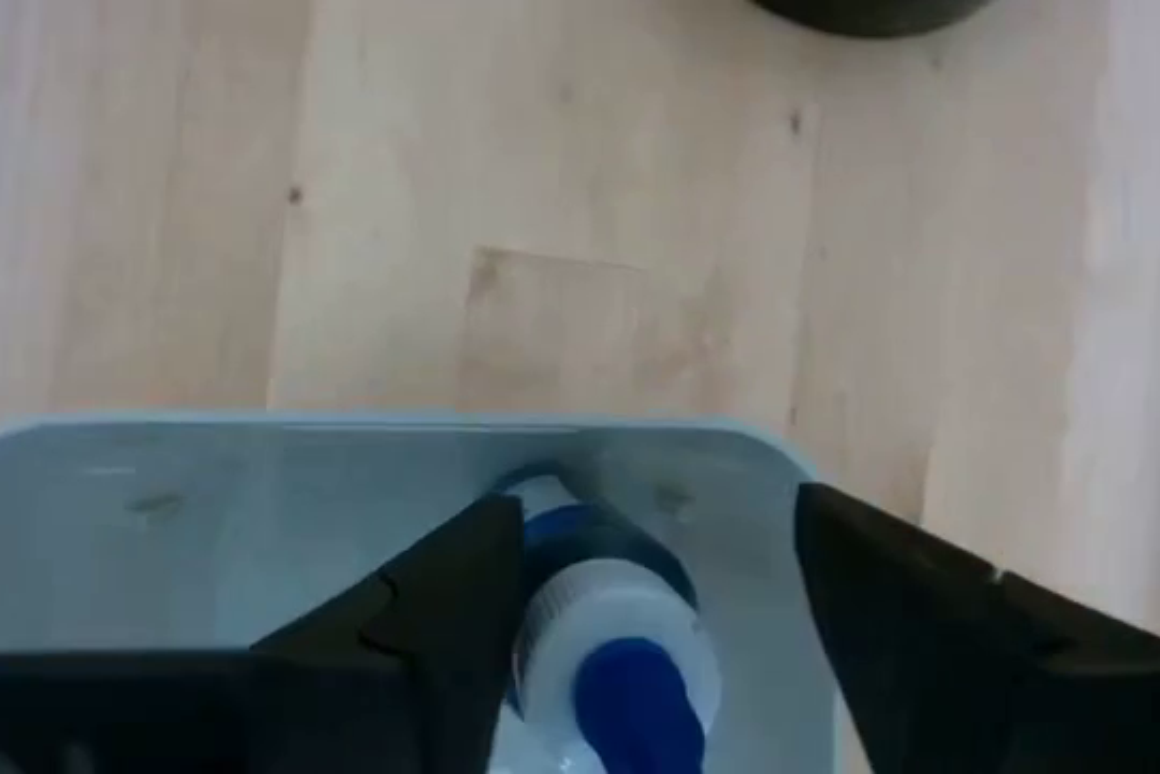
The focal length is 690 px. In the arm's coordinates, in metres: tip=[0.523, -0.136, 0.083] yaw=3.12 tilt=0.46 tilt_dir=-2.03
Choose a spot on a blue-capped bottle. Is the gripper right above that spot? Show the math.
Blue-capped bottle: pixel (604, 643)
Going straight down, the gripper lands at: (579, 478)
Gap right in the image ≈ -0.013 m (measured in the arm's xy plane; from this camera angle, the point appears right of the landing spot)
Gap up in the image ≈ -0.015 m
Image right, in the arm's axes = (cos(yaw), sin(yaw)) = (cos(3.12), sin(3.12)) = (-1.000, 0.022)
Image up, in the arm's axes = (-sin(yaw), cos(yaw)) = (-0.022, -1.000)
Move = gap right × image right + gap up × image up = -0.013 × (-1.000, 0.022) + (-0.015) × (-0.022, -1.000) = (0.013, 0.015) m
New position = tip + move = (0.523, -0.136) + (0.013, 0.015) = (0.536, -0.121) m
Distance to move = √(0.013² + 0.015²) = 0.01985 m
Lined up (within 0.02 m)? 0.01985 < 0.02, so yes
